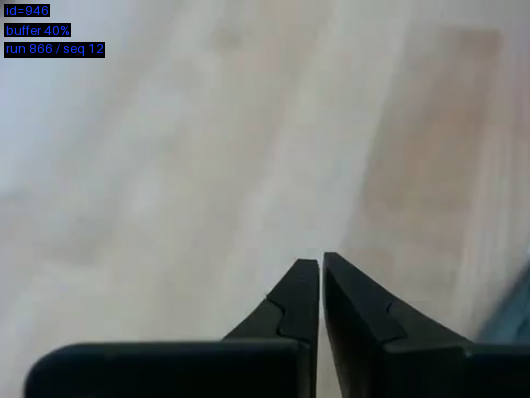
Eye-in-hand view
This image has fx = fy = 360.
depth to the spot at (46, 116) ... 205 millimetres
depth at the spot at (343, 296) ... 79 millimetres
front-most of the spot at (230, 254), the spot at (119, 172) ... the spot at (230, 254)
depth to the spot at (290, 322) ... 64 millimetres
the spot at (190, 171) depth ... 173 millimetres
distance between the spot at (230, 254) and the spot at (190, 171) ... 46 millimetres
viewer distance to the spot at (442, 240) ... 138 millimetres
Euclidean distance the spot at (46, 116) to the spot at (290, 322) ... 201 millimetres
